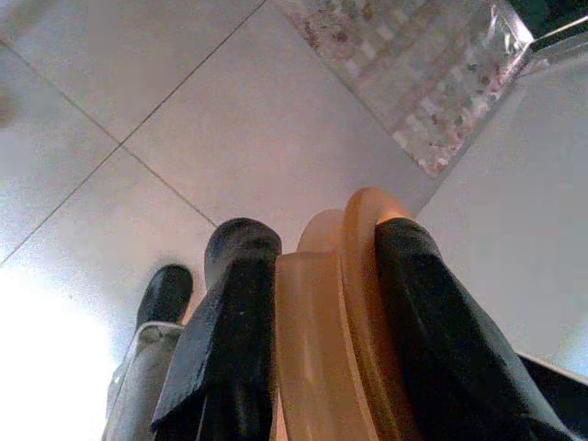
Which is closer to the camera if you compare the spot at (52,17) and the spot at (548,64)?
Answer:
The spot at (52,17)
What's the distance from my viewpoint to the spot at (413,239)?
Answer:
8.4 cm
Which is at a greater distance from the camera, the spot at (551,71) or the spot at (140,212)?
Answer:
The spot at (551,71)
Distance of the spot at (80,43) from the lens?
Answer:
55.9 cm
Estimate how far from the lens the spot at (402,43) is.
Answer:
71.9 cm
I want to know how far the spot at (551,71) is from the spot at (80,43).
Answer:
83.5 cm
